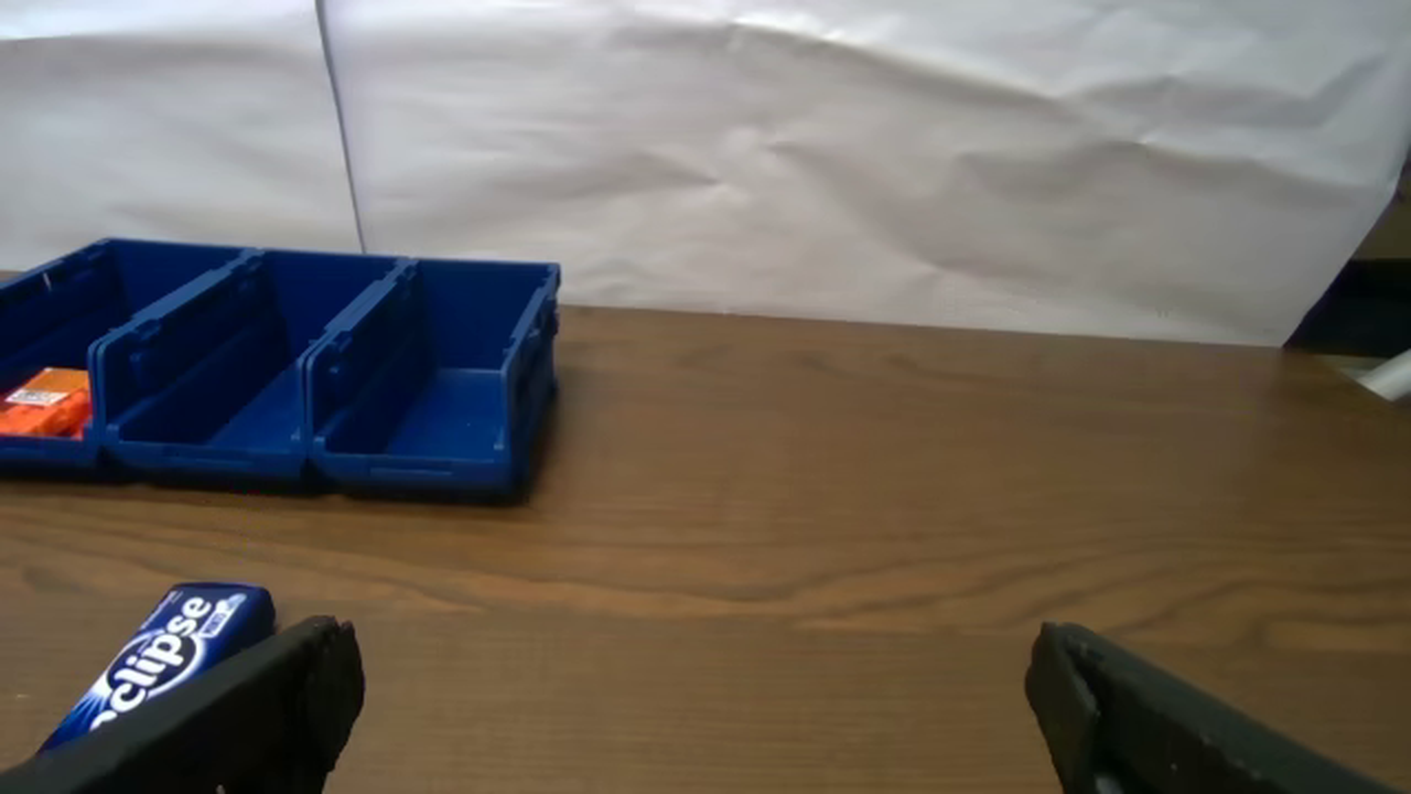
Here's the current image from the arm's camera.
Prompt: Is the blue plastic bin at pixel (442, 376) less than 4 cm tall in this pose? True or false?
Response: false

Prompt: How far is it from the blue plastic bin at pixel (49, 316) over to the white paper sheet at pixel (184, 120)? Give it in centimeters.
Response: 20.0 cm

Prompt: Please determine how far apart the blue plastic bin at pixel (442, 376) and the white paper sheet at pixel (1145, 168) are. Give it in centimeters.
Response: 53.6 cm

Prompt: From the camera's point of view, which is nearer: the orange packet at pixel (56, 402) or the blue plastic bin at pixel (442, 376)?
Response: the orange packet

